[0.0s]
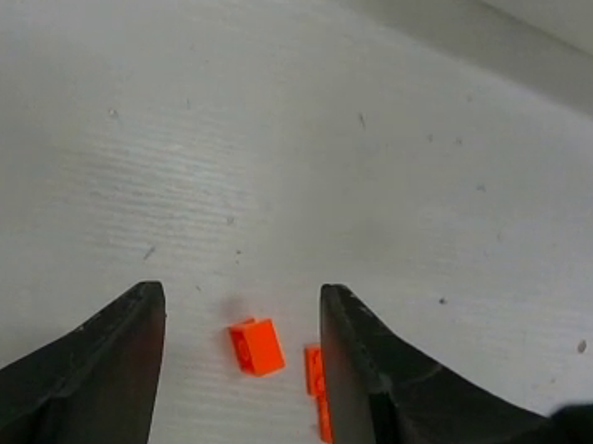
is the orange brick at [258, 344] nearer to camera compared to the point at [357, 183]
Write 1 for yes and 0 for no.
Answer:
1
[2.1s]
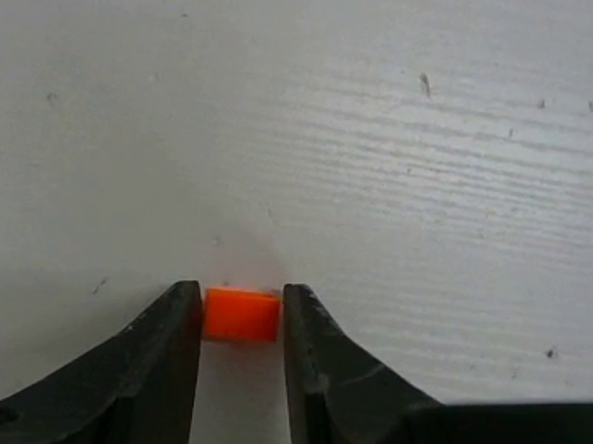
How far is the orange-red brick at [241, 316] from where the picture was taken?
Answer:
5.9 inches.
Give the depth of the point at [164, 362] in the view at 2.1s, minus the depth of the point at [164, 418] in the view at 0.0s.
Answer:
-3.8 inches.
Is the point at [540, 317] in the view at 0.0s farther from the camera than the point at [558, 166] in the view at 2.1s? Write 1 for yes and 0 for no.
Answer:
1
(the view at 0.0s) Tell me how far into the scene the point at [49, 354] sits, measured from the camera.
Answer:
3.8 inches.
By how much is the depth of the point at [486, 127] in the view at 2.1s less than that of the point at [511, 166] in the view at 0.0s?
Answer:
4.1 inches.
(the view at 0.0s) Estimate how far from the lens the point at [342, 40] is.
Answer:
9.6 inches.
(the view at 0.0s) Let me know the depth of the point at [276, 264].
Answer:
8.7 inches.
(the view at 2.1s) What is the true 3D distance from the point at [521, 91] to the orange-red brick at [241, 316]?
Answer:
3.5 inches.
